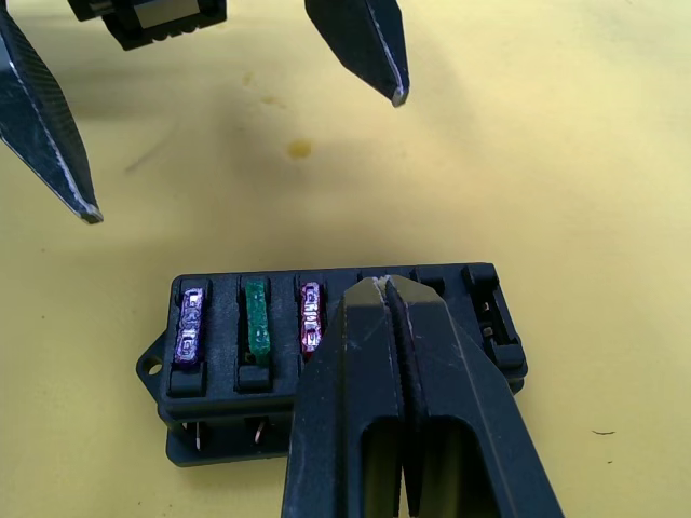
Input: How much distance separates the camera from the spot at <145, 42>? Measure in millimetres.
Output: around 146 millimetres
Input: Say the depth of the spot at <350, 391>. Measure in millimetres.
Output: around 61 millimetres
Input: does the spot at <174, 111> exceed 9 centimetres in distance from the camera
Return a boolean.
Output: true
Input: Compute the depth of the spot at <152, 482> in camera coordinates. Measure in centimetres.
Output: around 10.5 centimetres
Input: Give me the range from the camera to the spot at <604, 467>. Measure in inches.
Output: around 4.3 inches
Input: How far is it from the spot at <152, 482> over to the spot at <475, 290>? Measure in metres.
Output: around 0.099 metres
